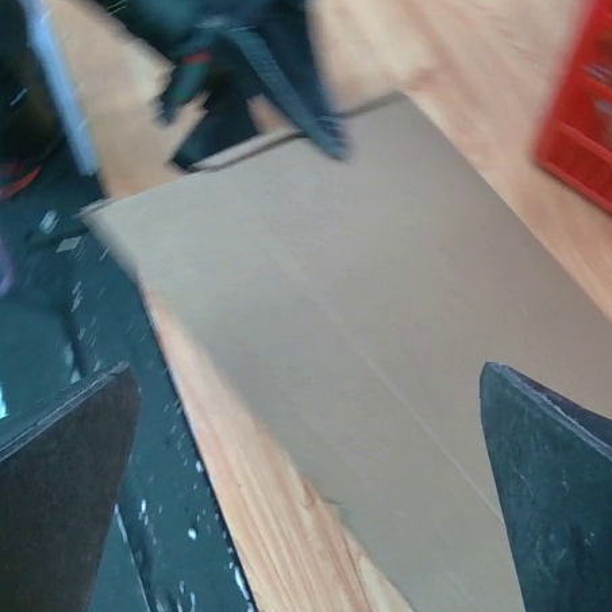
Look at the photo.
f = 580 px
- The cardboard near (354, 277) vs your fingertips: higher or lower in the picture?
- Higher
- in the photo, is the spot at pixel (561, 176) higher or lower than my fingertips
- Higher
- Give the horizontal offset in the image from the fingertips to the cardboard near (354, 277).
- Right 2.7 centimeters
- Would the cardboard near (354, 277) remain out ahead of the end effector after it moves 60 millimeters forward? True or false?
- True
